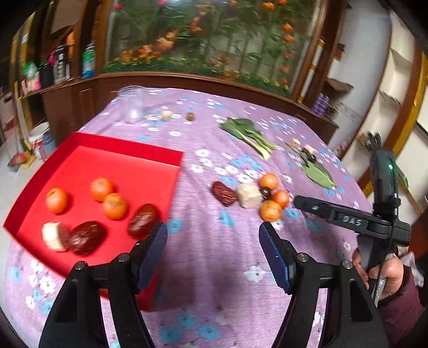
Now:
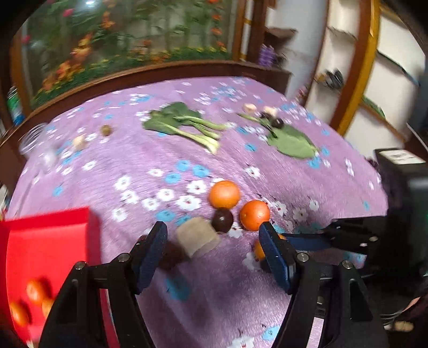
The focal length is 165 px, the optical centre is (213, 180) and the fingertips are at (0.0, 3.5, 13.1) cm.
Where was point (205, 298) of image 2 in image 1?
[242, 232]
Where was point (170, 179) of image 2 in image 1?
[235, 163]
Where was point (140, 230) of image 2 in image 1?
[211, 181]
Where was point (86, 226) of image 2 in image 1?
[177, 167]
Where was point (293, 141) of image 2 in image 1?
[319, 173]
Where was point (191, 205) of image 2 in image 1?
[246, 181]
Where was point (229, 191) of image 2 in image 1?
[273, 179]
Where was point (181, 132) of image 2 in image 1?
[247, 140]
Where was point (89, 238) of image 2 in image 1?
[176, 174]
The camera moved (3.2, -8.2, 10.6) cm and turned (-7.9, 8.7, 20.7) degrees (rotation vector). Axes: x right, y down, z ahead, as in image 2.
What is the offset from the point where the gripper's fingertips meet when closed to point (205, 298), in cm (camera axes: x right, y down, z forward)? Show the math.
In image 1: (242, 232)
Lens distortion: too large to triangulate
Depth by eye ≈ 12.5 cm
Right of the camera ≈ -0.8 cm
Down from the camera ≈ 11.0 cm
From the fingertips = (right, down, depth) - fingertips = (-0.8, 11.0, 12.5) - (0.0, 3.5, 13.1) = (-0.8, 7.5, -0.6) cm
Between the fingers? no
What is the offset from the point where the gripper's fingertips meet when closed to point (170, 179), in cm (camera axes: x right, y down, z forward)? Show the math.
In image 1: (235, 163)
Lens distortion: small
With the camera's turn undone = (235, 163) rotated by (7.9, -8.7, -20.7) degrees = (199, 138)
Disparity in y = 138 - 179 = -41 px
Pixels from centre = 138 - 180 = -42 px
Depth = (focal length · move down - pixels from centre · move ahead) / disparity = (165 · (-8.2) - (-42) · 10.6) / (-41) = (-1353 - (-445.2)) / (-41) = -907.8 / (-41) = 22.1 cm
Right of the camera = (x - centre x) · depth / focal length = (170 - 213) · 22.1 / 165 = -5.8 cm
Down from the camera = (y - centre y) · depth / focal length = (179 - 180) · 22.1 / 165 = -0.1 cm
From the fingertips = (right, down, depth) - fingertips = (-5.8, -0.1, 22.1) - (0.0, 3.5, 13.1) = (-5.8, -3.6, 9.0) cm
Between the fingers? no
